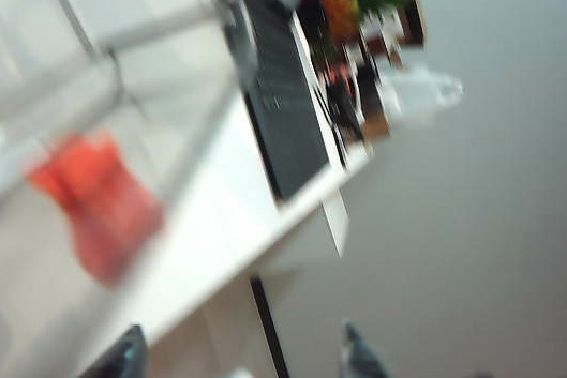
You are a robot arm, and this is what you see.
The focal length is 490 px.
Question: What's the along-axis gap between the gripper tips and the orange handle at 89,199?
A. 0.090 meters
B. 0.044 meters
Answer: A.

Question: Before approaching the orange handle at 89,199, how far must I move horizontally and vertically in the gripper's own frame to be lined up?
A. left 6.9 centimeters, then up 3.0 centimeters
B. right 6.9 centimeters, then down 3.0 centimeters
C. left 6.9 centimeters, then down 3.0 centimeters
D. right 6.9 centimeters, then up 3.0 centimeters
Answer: C.

